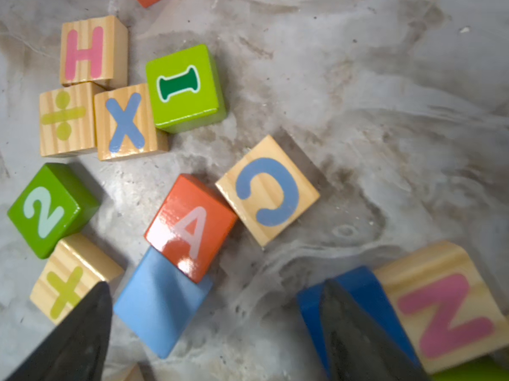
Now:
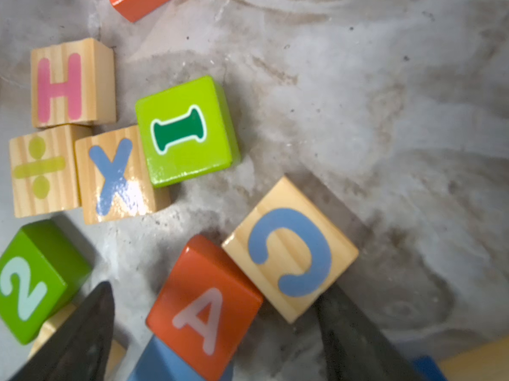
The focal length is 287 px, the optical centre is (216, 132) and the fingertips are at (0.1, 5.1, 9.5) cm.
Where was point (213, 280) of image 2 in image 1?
[200, 202]
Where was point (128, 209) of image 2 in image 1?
[134, 147]
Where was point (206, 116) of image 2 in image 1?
[200, 73]
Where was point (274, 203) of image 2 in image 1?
[258, 154]
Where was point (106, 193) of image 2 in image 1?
[118, 135]
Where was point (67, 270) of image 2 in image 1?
[81, 199]
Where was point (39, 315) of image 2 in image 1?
[55, 234]
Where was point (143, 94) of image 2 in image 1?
[152, 60]
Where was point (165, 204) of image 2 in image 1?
[164, 148]
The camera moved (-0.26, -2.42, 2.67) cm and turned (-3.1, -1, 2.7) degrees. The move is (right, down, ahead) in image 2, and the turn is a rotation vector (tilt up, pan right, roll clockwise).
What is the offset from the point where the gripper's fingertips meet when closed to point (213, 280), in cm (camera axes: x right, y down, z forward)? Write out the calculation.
Match in image 1: (200, 202)
Lens distortion: small
Corrected for the turn = (200, 202) rotated by (3.1, 1, -2.7) degrees = (208, 186)
Disparity in y = 186 − 280 = -94 px
Pixels from centre = 186 − 132 = 54 px
Depth = (focal length × move down − pixels from centre × move ahead) / disparity = (287 × (-2.42) − 54 × 2.67) / (-94) = (-694.54 − 144.18) / (-94) = -838.72 / (-94) = 8.9 cm
Right of the camera ≈ -0.1 cm
Down from the camera ≈ 4.3 cm
From the fingertips = (right, down, depth) − fingertips = (-0.1, 4.3, 8.9) − (0.1, 5.1, 9.5) = (-0.2, -0.8, -0.6) cm
Would closing now pinch that exact spot? yes
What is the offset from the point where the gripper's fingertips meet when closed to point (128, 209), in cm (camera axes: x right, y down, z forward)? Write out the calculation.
Match in image 1: (134, 147)
Lens distortion: small
Corrected for the turn = (134, 147) rotated by (3.1, 1, -2.7) degrees = (140, 135)
Disparity in y = 135 − 209 = -74 px
Pixels from centre = 135 − 132 = 3 px
Depth = (focal length × move down − pixels from centre × move ahead) / disparity = (287 × (-2.42) − 3 × 2.67) / (-74) = (-694.54 − 8.01) / (-74) = -702.55 / (-74) = 9.5 cm
Right of the camera = (x − centre x) × depth / focal length = (128 − 216) × 9.5 / 287 = -2.9 cm
Down from the camera = (y − centre y) × depth / focal length = (209 − 132) × 9.5 / 287 = 2.5 cm
From the fingertips = (right, down, depth) − fingertips = (-2.9, 2.5, 9.5) − (0.1, 5.1, 9.5) = (-3.0, -2.6, 0.0) cm
Would closing now pinch that exact spot? no
